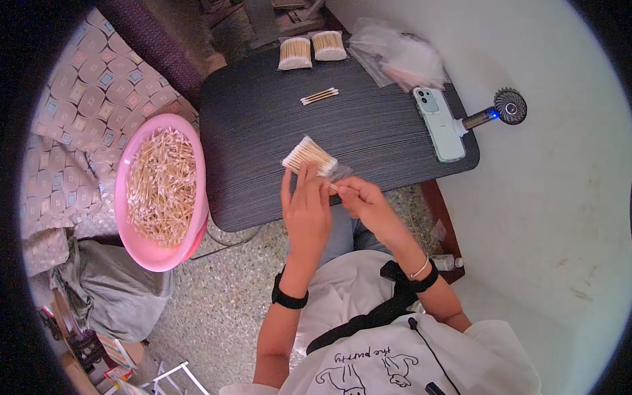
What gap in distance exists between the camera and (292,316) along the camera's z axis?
29.7 centimetres

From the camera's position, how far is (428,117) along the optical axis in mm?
341

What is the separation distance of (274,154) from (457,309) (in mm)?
449

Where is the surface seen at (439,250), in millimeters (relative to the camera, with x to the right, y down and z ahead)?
(553, 235, 779)

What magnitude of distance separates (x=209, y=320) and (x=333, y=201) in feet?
3.405

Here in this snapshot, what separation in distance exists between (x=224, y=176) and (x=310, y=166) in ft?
0.584

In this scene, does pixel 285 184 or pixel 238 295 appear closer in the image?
pixel 285 184

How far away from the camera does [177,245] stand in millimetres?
360

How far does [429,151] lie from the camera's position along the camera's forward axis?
0.343 m

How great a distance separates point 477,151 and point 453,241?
0.482 meters

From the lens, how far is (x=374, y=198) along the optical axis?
0.946ft

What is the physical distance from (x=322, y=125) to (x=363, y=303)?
33.7 centimetres

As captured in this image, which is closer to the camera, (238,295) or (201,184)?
(201,184)

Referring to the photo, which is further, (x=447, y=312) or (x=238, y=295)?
(x=238, y=295)

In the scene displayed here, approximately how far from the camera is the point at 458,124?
33.6cm

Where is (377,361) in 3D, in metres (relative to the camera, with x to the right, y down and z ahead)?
(0.078, 0.217, 0.200)

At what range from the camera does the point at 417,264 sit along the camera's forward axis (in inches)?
10.79

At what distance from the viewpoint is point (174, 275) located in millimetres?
858

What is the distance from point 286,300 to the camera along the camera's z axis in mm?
292

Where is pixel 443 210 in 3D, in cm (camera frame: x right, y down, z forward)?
(50.0, 4.5, 69.5)

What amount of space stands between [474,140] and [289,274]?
0.464 meters
